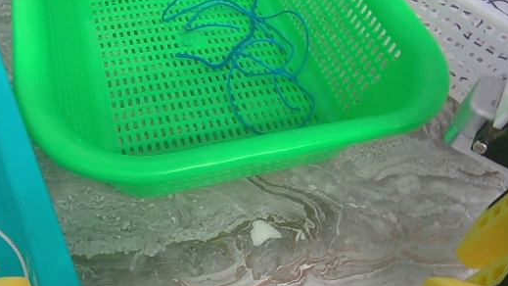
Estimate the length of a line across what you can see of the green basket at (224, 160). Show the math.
Physical span ≈ 26.2 cm
Opposite edges: (15, 57), (444, 57)
Span in pixels = 444 - 15 = 429 px
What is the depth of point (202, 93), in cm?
33.1
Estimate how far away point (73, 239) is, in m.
0.26
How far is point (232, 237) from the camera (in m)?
0.27
